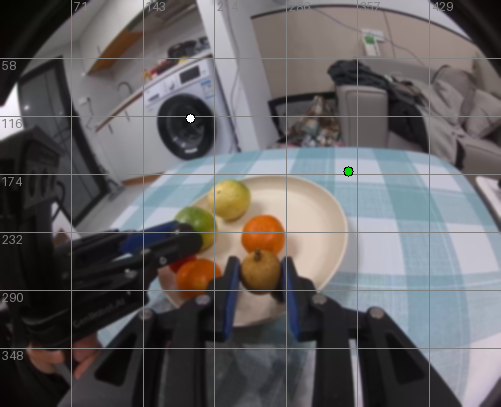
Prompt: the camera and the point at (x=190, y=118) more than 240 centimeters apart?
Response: Nope

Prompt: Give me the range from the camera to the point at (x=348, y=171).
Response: 27.1 centimeters

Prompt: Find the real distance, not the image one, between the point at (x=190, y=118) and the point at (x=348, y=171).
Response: 138.5 centimeters

